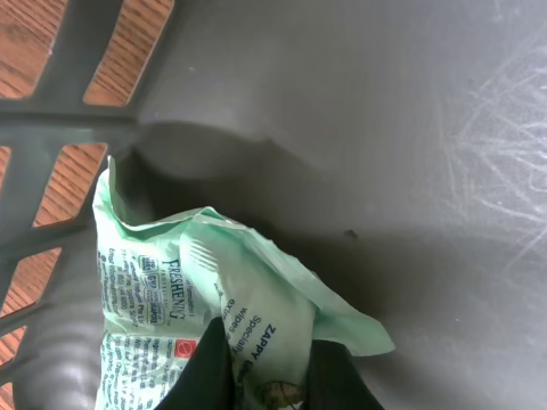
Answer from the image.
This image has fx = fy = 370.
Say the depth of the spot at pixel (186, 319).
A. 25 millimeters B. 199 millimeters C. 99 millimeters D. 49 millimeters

C

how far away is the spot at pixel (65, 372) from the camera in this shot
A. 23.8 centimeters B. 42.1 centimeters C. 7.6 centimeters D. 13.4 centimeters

D

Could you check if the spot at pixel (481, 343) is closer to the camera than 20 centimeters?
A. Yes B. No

A

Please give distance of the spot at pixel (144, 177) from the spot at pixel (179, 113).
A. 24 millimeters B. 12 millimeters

A

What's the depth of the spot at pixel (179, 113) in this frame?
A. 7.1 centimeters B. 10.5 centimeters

B

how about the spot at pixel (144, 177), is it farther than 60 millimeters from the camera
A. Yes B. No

A

